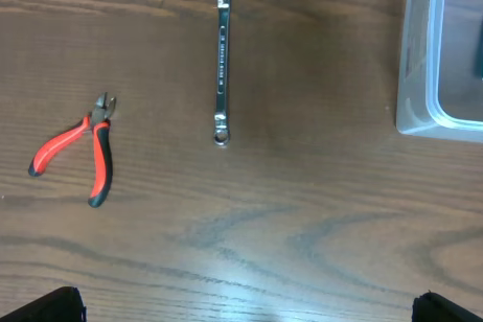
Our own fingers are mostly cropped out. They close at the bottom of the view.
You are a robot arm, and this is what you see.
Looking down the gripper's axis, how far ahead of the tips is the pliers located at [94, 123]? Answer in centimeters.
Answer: 25.7 centimeters
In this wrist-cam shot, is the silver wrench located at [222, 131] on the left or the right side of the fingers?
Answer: Left
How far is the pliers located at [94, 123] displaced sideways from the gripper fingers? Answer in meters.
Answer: Left: 0.153 meters
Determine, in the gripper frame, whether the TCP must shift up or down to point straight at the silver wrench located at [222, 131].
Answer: Down
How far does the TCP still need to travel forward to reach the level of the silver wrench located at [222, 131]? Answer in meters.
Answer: 0.247 meters
